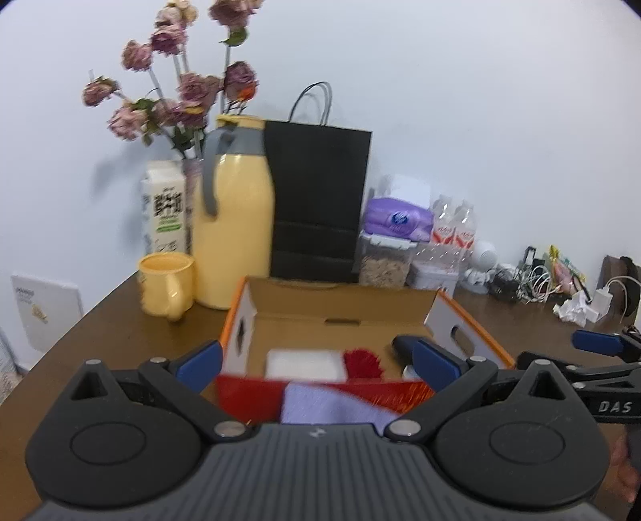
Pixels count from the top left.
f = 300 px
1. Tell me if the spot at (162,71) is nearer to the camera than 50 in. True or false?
True.
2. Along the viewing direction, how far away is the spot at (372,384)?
252 mm.
